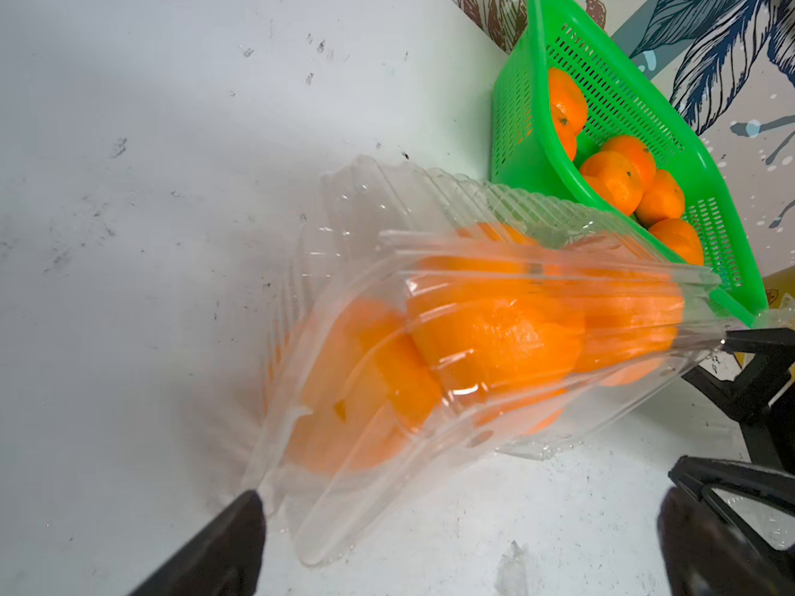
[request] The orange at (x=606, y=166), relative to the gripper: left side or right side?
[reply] right
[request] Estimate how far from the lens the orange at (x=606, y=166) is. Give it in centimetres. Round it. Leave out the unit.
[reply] 43
